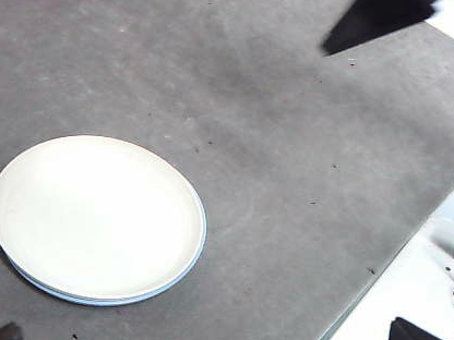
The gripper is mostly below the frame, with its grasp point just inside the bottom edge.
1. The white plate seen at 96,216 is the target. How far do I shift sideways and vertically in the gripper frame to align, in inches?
left 4.5, down 4.3
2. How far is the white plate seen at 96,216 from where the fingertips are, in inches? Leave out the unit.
15.9
